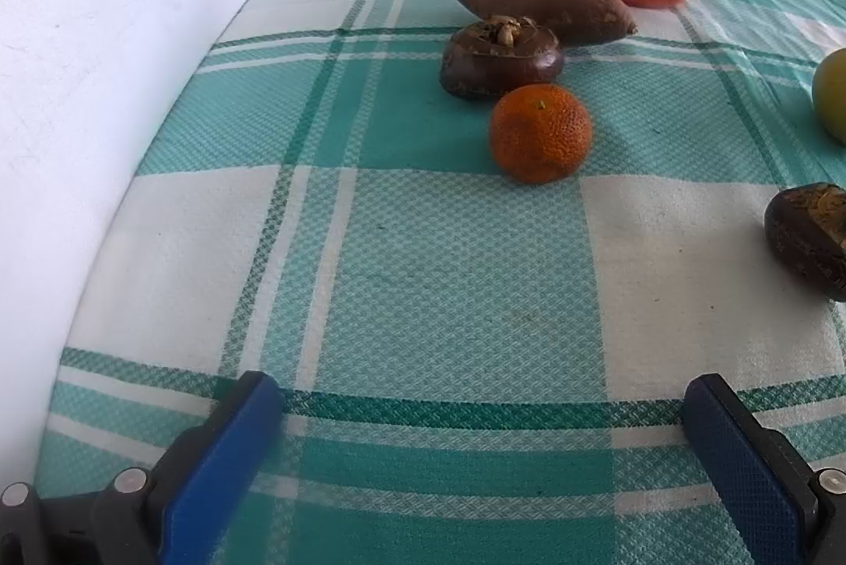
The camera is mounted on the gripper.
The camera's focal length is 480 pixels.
As the camera sees it, getting the teal-and-white checked cloth located at (454, 271) to the small orange mandarin located at (540, 132) takes a move of 2.5 centimeters right, 4.0 centimeters up and 0.4 centimeters forward.
Along the image's vertical axis, the small orange mandarin is displaced from the long reddish-brown sweet potato in this direction: down.
